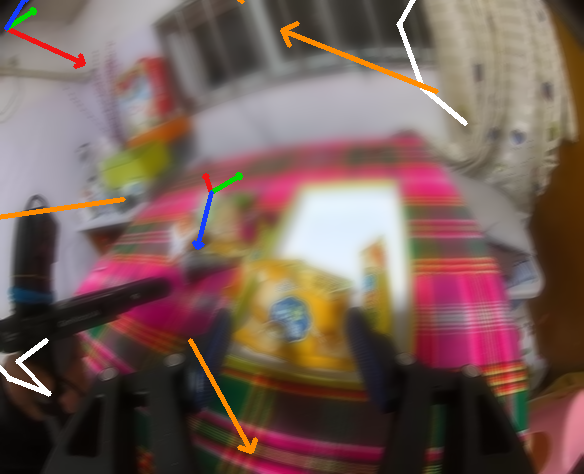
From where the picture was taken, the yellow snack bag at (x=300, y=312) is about 17 cm away.
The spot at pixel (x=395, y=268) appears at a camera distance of 23 cm.
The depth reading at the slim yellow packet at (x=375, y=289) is 19 cm.
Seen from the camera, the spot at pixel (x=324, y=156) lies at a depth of 55 cm.
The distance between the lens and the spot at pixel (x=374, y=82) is 64 cm.
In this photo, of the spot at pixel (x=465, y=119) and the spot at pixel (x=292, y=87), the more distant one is the spot at pixel (x=292, y=87).
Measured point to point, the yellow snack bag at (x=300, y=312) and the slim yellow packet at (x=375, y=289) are 7 cm apart.
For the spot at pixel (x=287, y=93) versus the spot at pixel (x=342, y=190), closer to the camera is the spot at pixel (x=342, y=190).
